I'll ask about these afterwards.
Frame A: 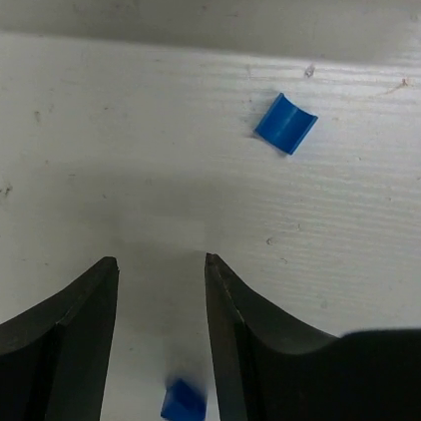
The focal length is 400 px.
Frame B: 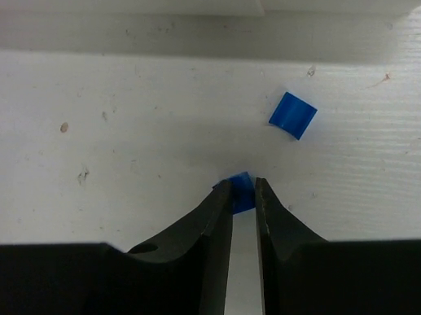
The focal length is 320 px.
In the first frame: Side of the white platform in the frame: left.
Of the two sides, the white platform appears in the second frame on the right.
